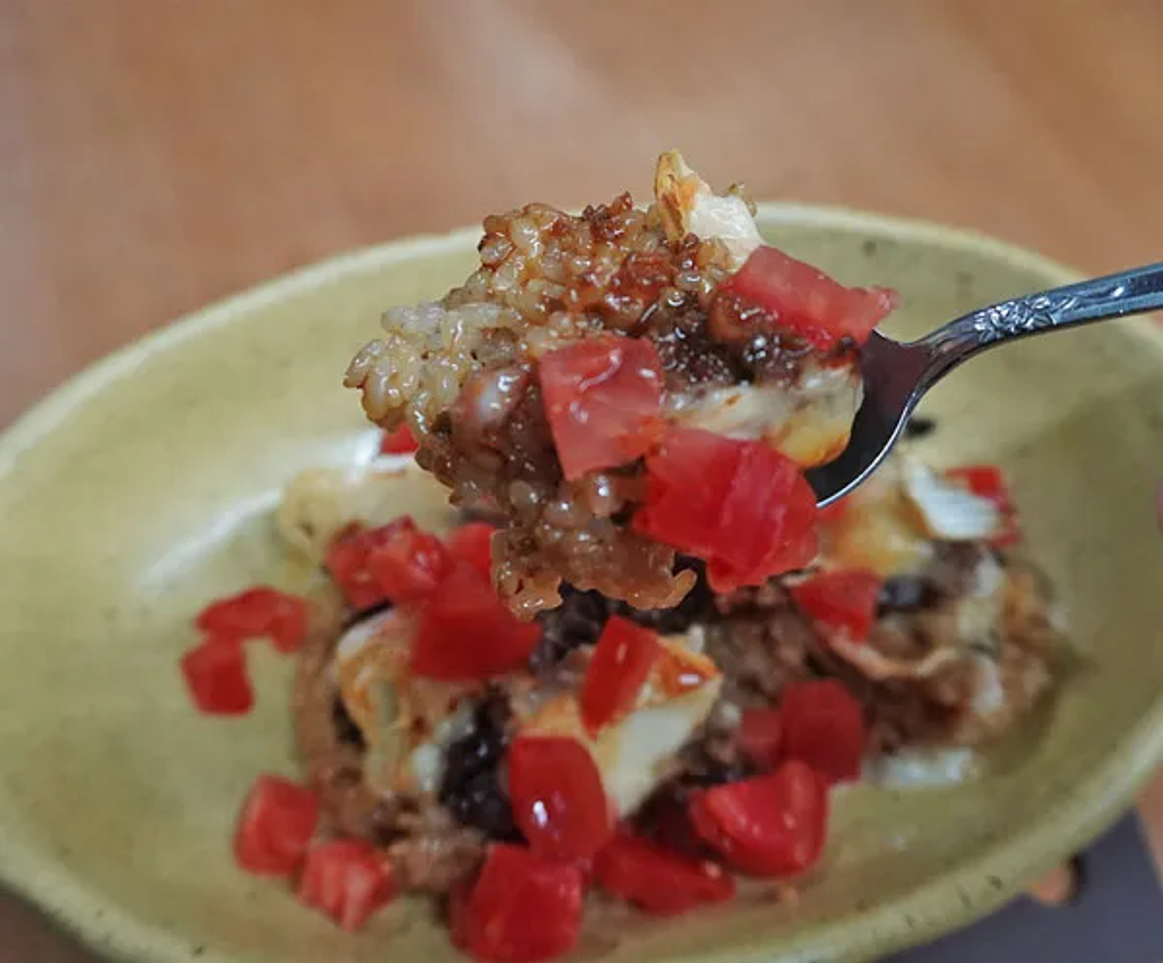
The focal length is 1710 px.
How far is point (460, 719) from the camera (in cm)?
28.1
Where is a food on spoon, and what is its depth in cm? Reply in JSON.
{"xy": [630, 394], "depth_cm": 21.3}
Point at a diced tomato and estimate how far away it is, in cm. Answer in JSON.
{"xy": [809, 299], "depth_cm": 22.1}
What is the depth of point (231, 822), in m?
0.285
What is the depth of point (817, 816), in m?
0.280
